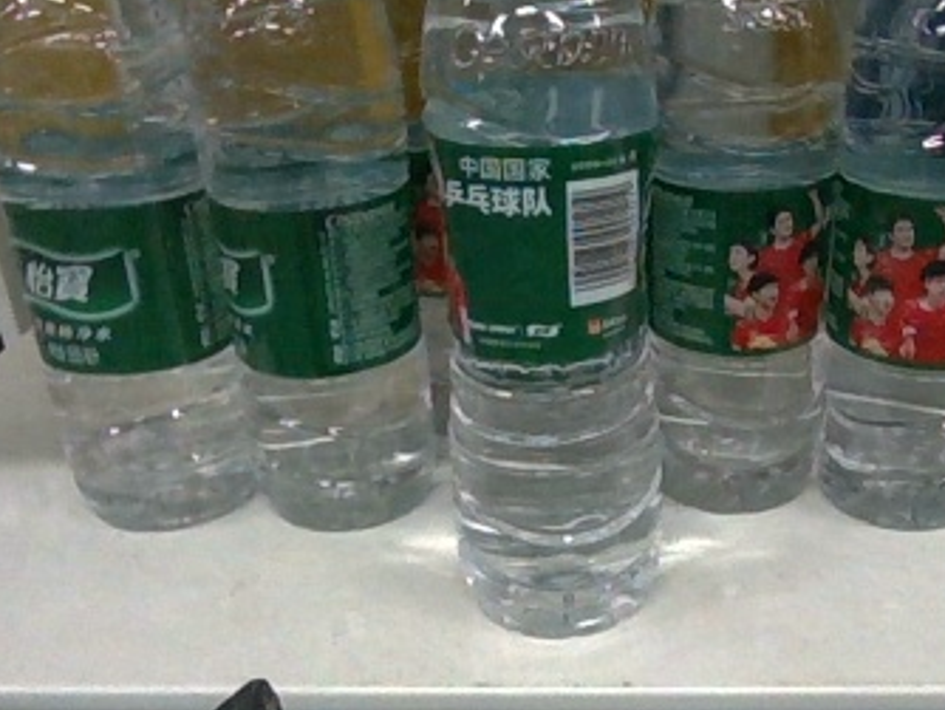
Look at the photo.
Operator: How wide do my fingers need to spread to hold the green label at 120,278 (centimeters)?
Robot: about 5.7 cm
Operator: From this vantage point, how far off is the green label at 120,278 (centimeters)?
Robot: about 34.1 cm
